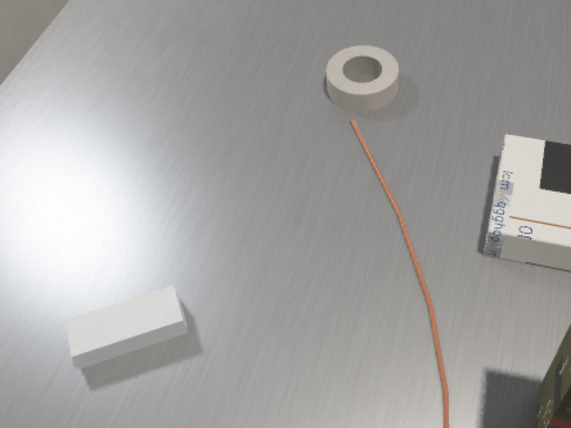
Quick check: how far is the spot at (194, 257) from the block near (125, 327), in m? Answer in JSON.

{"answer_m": 0.071}

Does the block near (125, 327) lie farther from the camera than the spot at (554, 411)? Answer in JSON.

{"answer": true}

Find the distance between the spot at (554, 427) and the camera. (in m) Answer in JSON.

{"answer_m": 0.351}

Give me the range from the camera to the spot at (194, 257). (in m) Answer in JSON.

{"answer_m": 0.482}

